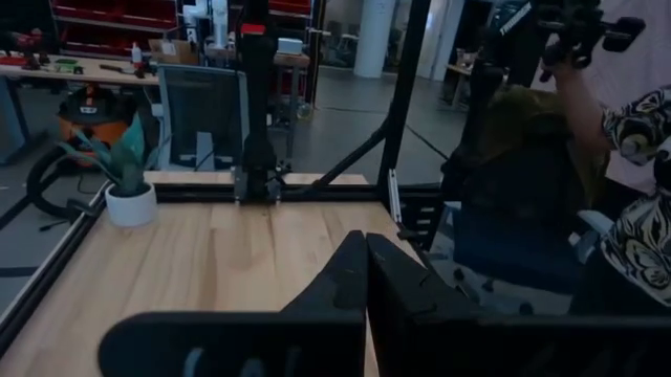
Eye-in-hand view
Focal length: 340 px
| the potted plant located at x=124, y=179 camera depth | 69.6 centimeters |
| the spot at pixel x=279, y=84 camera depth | 319.7 centimeters |
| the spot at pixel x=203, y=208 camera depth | 86.2 centimeters |
